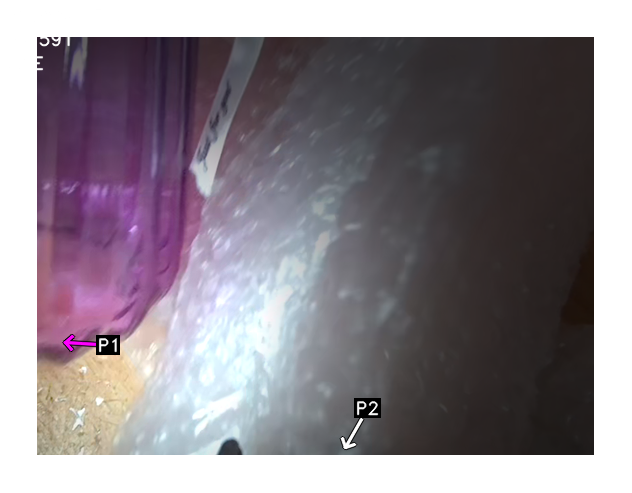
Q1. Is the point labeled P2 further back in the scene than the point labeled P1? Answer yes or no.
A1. no

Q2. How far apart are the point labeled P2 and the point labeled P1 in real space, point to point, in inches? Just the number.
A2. 6.1

